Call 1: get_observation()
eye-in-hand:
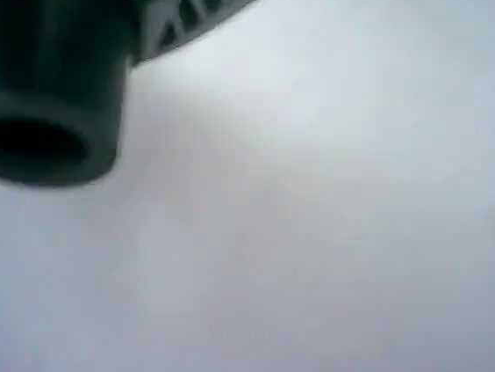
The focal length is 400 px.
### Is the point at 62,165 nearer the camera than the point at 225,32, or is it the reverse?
point at 62,165

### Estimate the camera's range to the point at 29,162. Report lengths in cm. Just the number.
6

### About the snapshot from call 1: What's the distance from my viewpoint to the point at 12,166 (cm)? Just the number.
6

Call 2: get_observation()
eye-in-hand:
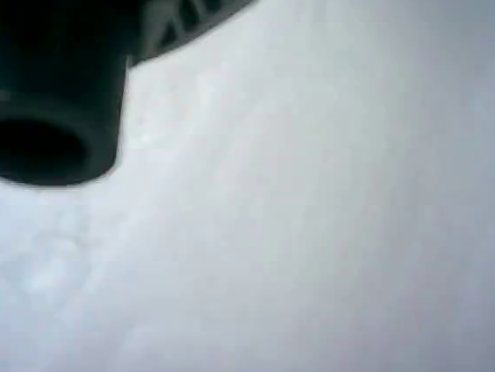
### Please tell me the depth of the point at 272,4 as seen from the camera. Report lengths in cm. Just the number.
20

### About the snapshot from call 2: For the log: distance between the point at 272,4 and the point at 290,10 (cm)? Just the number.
1

